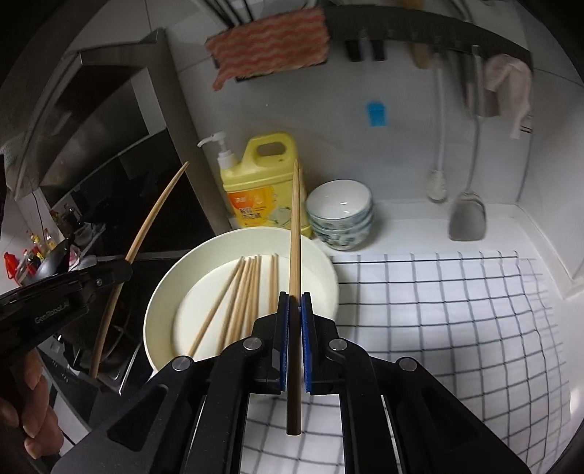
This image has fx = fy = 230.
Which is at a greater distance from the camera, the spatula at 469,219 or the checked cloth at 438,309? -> the spatula
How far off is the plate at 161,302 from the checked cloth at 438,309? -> 44.5 centimetres
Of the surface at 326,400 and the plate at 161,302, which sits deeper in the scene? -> the plate at 161,302
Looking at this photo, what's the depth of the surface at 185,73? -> 30.3 centimetres
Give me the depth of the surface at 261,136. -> 33.0 centimetres
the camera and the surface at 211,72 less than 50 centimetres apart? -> yes
